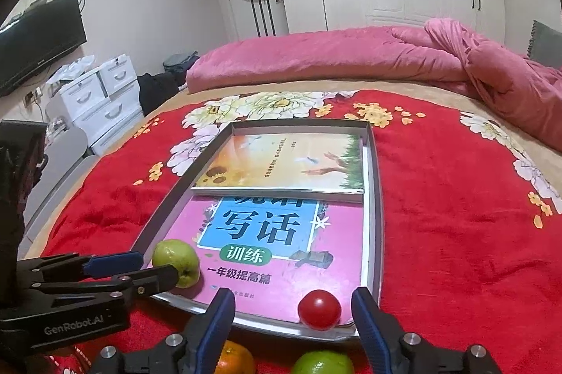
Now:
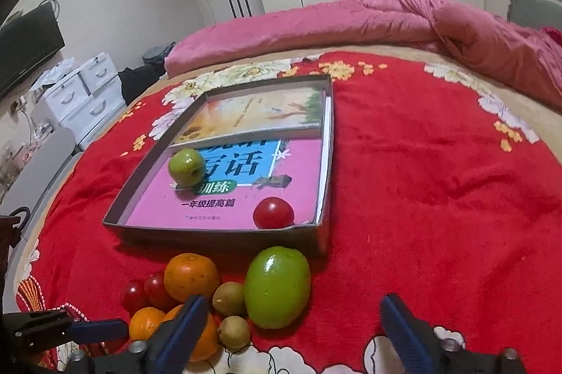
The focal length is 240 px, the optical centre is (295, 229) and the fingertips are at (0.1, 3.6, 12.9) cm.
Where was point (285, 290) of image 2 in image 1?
out of view
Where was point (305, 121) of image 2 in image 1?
[347, 184]
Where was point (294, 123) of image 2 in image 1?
[334, 186]
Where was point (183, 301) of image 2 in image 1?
out of view
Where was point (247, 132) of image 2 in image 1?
[282, 188]
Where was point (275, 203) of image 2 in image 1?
[323, 298]
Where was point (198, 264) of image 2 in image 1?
[237, 359]
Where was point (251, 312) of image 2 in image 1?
out of view
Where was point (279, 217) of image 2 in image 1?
[327, 316]
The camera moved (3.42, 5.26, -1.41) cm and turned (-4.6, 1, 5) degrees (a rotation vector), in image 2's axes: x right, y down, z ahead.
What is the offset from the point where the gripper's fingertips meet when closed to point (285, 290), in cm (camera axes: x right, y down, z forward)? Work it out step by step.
In image 1: out of view, so can't triangulate
Depth by eye ≈ 13.9 cm
Right of the camera = (x − centre x) × depth ÷ focal length = (285 − 295) × 13.9 ÷ 240 = -0.6 cm
Down from the camera = (y − centre y) × depth ÷ focal length = (290 − 229) × 13.9 ÷ 240 = 3.5 cm
From the fingertips = (right, down, depth) − fingertips = (-0.6, 3.5, 13.9) − (0.1, 3.6, 12.9) = (-0.7, -0.1, 1.0) cm
Would closing now pinch that exact spot? maybe
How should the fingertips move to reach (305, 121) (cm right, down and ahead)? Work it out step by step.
In image 1: (347, 184)
Lens distortion: too large to triangulate
Depth by eye ≈ 25.9 cm
Right of the camera ≈ 1.2 cm
Down from the camera ≈ -12.6 cm
From the fingertips = (right, down, depth) − fingertips = (1.2, -12.6, 25.9) − (0.1, 3.6, 12.9) = (1.1, -16.2, 13.0) cm
Would closing now pinch that exact spot? no
